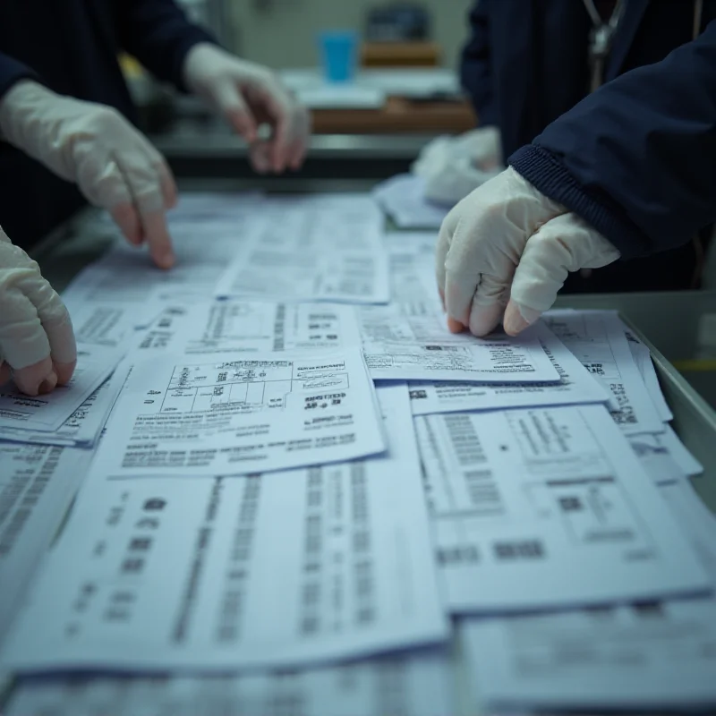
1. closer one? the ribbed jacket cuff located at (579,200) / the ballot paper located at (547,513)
the ballot paper
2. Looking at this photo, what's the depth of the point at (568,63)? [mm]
about 847 millimeters
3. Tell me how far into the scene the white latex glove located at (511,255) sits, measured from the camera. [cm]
about 65.7 centimeters
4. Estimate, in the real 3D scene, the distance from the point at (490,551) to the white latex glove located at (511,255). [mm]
about 234 millimeters
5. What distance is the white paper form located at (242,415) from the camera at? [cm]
about 59.6 centimeters
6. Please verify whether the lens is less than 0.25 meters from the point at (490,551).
nope
